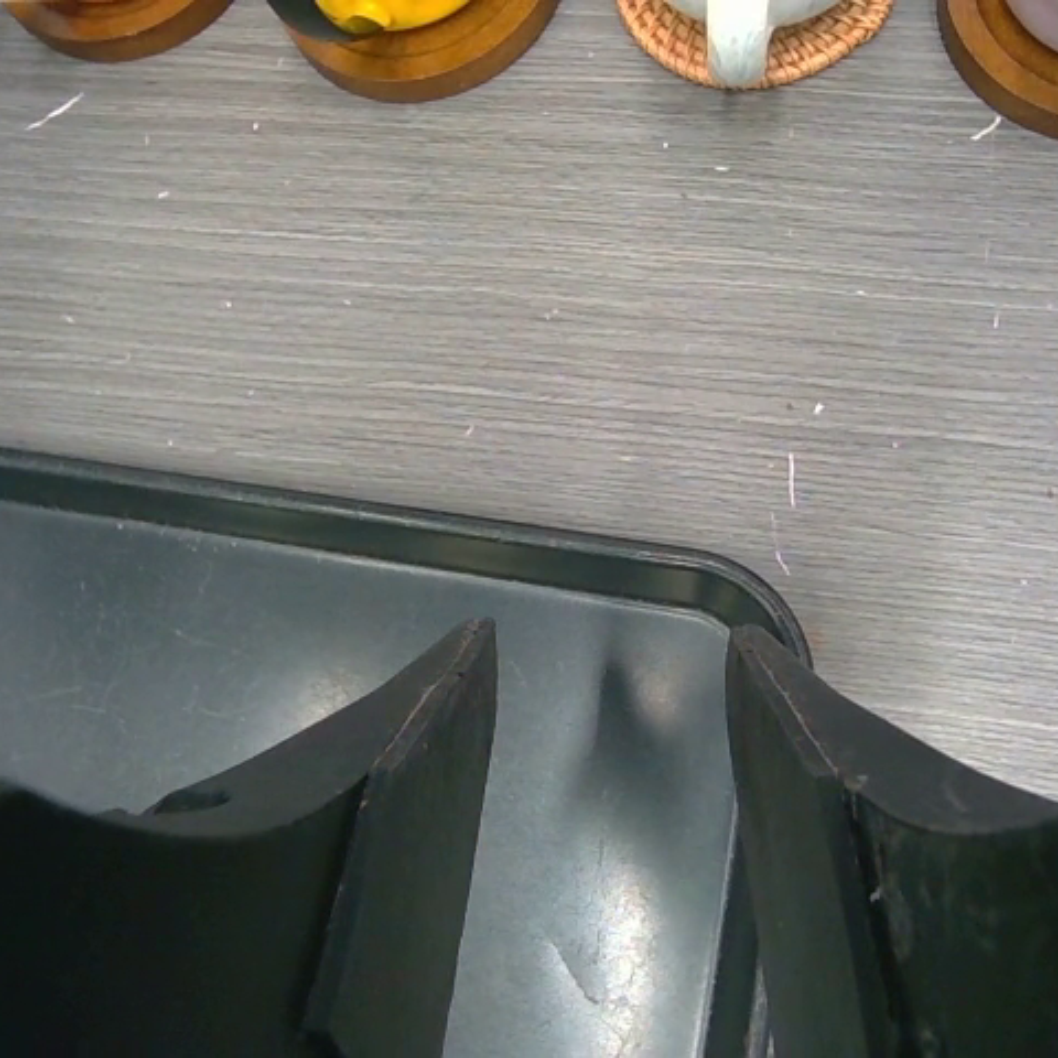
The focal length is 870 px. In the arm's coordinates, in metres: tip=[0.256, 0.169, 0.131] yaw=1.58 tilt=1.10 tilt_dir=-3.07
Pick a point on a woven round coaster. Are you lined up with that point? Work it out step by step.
Woven round coaster: at (812, 45)
Spot straight below the gripper: (662, 683)
Gap right in the picture ≈ 0.054 m
Gap up in the picture ≈ 0.212 m
Picture right, in the arm's axes = (cos(yaw), sin(yaw)) = (cos(1.58), sin(1.58)) = (-0.009, 1.000)
Picture up, in the arm's axes = (-sin(yaw), cos(yaw)) = (-1.000, -0.009)
Move = gap right × picture right + gap up × picture up = 0.054 × (-0.009, 1.000) + 0.212 × (-1.000, -0.009) = (-0.212, 0.052) m
Goal = tip + move = (0.256, 0.169) + (-0.212, 0.052) = (0.044, 0.221) m
Distance to move = √((-0.212)² + 0.052²) = 0.218 m
Lined up (within 0.02 m)? 0.218 ≥ 0.02, so no
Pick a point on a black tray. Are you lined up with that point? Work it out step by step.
Black tray: at (135, 629)
Spot straight below the gripper: (662, 683)
Gap right in the picture ≈ -0.175 m
Gap up in the picture ≈ 0.019 m
Picture right, in the arm's axes = (cos(yaw), sin(yaw)) = (cos(1.58), sin(1.58)) = (-0.009, 1.000)
Picture up, in the arm's axes = (-sin(yaw), cos(yaw)) = (-1.000, -0.009)
Move = gap right × picture right + gap up × picture up = -0.175 × (-0.009, 1.000) + 0.019 × (-1.000, -0.009) = (-0.017, -0.175) m
Goal = tip + move = (0.256, 0.169) + (-0.017, -0.175) = (0.239, -0.006) m
Distance to move = √((-0.017)² + (-0.175)²) = 0.176 m
Lined up (within 0.02 m)? 0.176 ≥ 0.02, so no
